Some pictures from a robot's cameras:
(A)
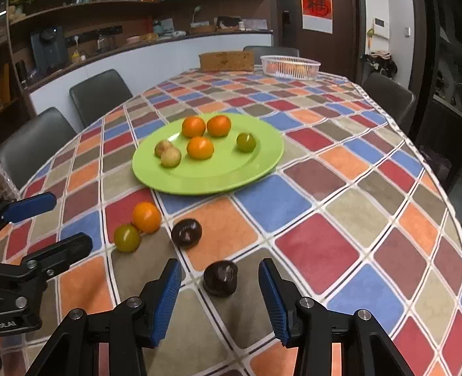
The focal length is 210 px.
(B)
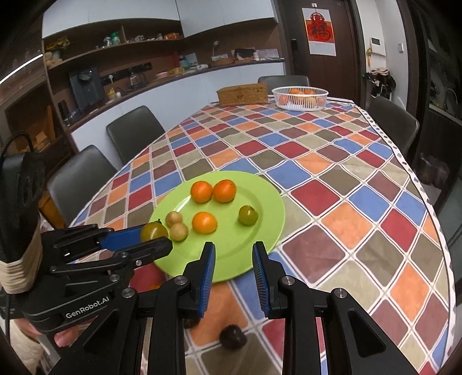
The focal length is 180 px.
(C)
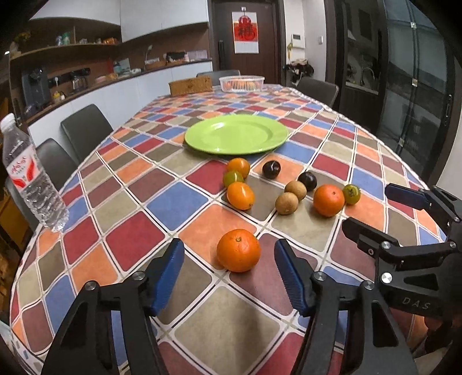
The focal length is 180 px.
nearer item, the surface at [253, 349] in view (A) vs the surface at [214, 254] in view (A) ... the surface at [253, 349] in view (A)
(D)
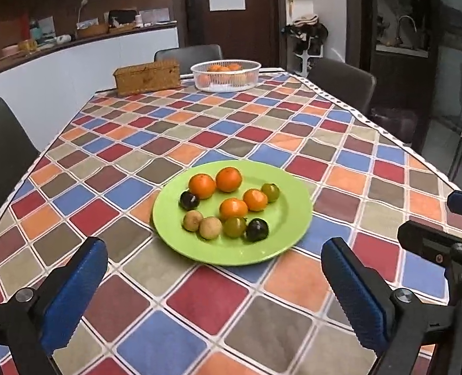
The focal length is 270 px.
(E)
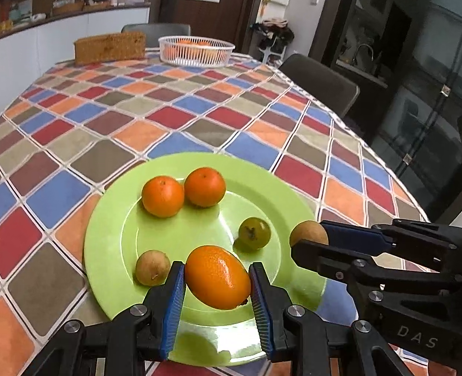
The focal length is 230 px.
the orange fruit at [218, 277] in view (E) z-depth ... 10 centimeters
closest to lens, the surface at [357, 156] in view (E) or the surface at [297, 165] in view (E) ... the surface at [297, 165] in view (E)
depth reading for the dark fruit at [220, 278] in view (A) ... 14 centimeters
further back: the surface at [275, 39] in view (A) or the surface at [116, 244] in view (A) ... the surface at [275, 39] in view (A)
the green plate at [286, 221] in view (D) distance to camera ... 35 centimeters
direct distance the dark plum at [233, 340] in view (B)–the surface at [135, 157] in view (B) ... 64 centimeters
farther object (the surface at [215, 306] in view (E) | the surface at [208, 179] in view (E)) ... the surface at [208, 179] in view (E)
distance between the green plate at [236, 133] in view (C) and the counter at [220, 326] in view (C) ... 36 centimeters
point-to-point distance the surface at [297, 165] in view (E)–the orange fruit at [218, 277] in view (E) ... 27 centimeters
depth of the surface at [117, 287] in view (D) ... 28 centimeters
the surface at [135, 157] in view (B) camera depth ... 58 centimeters
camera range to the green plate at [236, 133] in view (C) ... 38 centimeters
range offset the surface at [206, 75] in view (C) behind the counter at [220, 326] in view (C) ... 105 centimeters
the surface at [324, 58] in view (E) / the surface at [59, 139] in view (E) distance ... 197 centimeters
